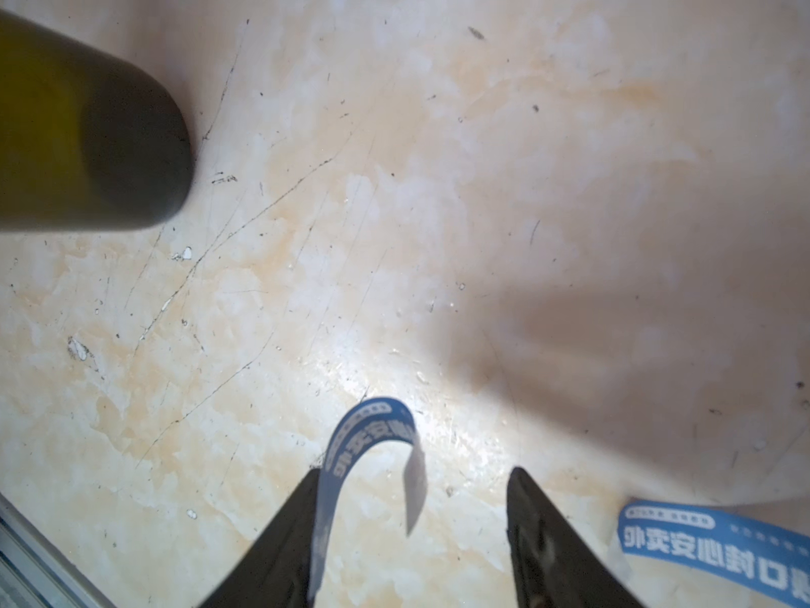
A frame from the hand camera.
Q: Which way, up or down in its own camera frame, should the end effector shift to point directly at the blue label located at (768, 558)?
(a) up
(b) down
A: (b) down
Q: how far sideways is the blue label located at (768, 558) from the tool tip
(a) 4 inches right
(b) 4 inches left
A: (a) 4 inches right
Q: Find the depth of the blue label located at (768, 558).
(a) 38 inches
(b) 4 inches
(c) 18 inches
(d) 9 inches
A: (b) 4 inches
